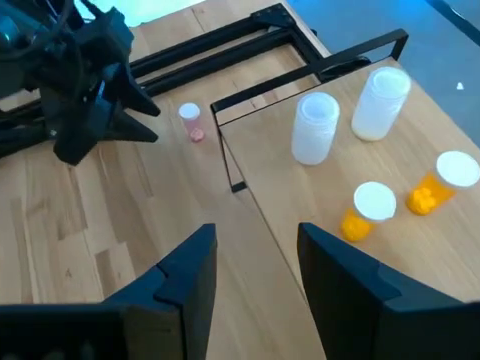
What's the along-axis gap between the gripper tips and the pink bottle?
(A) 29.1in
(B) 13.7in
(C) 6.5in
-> (B) 13.7in
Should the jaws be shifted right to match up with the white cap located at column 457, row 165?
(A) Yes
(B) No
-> (A) Yes
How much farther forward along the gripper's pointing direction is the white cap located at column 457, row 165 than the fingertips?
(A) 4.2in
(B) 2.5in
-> (A) 4.2in
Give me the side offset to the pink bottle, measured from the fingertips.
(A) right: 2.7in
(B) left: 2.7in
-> (B) left: 2.7in
